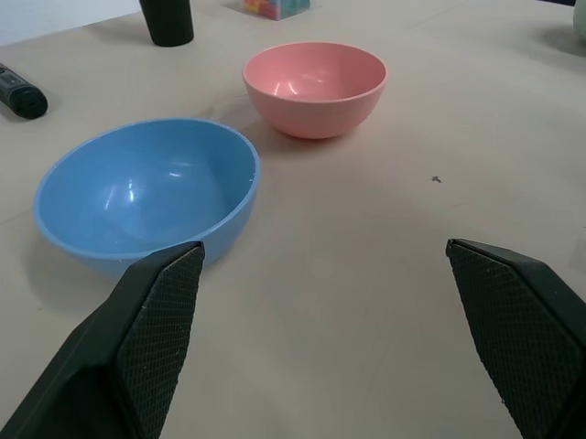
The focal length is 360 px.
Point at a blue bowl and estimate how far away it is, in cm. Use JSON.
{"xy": [146, 193], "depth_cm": 27.9}
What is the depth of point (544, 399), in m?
0.065
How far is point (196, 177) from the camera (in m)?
0.287
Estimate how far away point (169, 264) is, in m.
0.079
